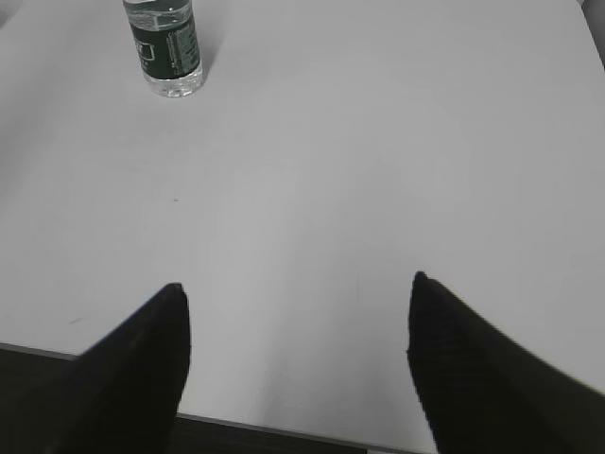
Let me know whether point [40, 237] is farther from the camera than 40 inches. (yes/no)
No

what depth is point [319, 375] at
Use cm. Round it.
33 centimetres

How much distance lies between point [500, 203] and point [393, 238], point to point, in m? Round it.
0.11 metres

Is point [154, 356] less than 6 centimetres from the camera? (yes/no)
No

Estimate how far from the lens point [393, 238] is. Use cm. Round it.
40 centimetres

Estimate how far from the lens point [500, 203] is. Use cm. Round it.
42 centimetres

